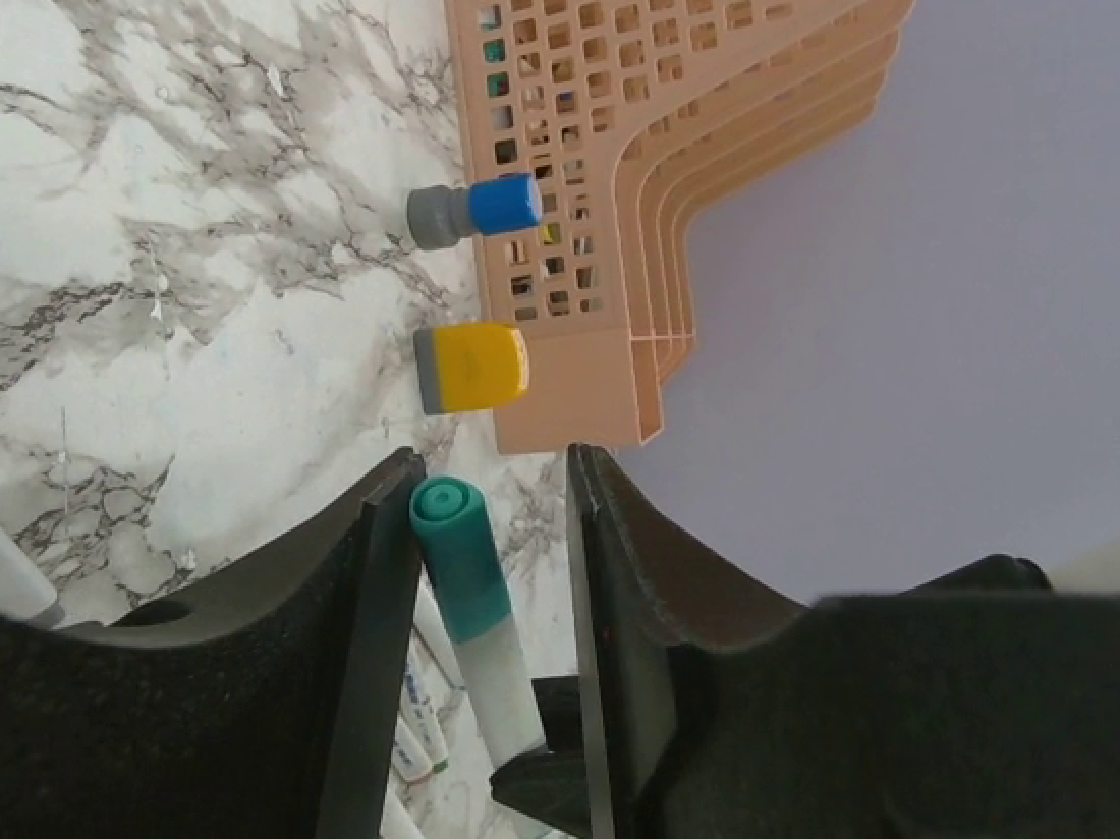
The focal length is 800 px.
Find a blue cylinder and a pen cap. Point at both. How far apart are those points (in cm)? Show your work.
Blue cylinder: at (506, 204), depth ≈ 39.3 cm
Pen cap: at (451, 516), depth ≈ 12.4 cm
Offset in the image plane ≈ 10.2 cm
Depth offset = 39.3 - 12.4 = 26.9 cm
Total distance = sqrt(offset in the image plane^2 + depth offset^2) = sqrt(10.2^2 + 26.9^2) = 28.8 cm
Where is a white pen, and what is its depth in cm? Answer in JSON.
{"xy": [410, 760], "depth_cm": 33.5}
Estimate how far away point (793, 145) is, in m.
0.70
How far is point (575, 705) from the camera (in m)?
0.18
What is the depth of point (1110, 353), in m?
0.68
